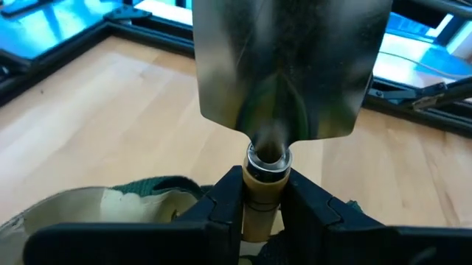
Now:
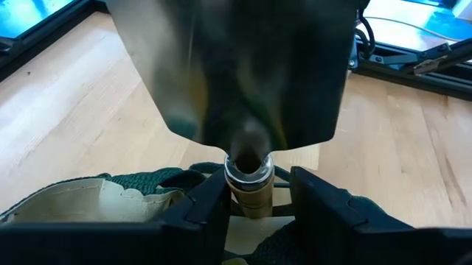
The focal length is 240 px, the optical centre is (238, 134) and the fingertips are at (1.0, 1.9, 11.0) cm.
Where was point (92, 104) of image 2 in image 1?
[101, 124]
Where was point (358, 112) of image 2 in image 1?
[359, 144]
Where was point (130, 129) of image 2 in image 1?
[138, 150]
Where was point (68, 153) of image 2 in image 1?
[74, 171]
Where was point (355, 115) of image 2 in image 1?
[356, 147]
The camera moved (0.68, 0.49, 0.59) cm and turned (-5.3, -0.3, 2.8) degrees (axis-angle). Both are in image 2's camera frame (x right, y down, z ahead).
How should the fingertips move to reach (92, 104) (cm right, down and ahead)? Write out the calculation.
Match in image 1: (101, 124)
Lens distortion: small
Corrected for the turn = (101, 124) rotated by (5.3, 0.3, -2.8) degrees = (101, 108)
Shift in x = 101 - 92 = 9 px, too small to triangulate
Estimated depth ~ 27.5 cm
Right of the camera ~ -16.9 cm
Down from the camera ~ -3.5 cm
Offset = (right, down, depth) - fingertips = (-16.9, -3.5, 27.5) - (1.0, 1.9, 11.0) = (-17.9, -5.4, 16.5) cm
Would closing now pinch that exact spot? no
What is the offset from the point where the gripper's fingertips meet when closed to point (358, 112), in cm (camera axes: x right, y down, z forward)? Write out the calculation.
Match in image 1: (359, 144)
Lens distortion: small
Corrected for the turn = (359, 144) rotated by (5.3, 0.3, -2.8) degrees = (361, 116)
Shift in y = 116 - 112 = 4 px, too small to triangulate
Estimated depth ~ 31.6 cm
Right of the camera ~ 16.0 cm
Down from the camera ~ -3.0 cm
Offset = (right, down, depth) - fingertips = (16.0, -3.0, 31.6) - (1.0, 1.9, 11.0) = (15.0, -4.9, 20.6) cm
Would closing now pinch that exact spot? no
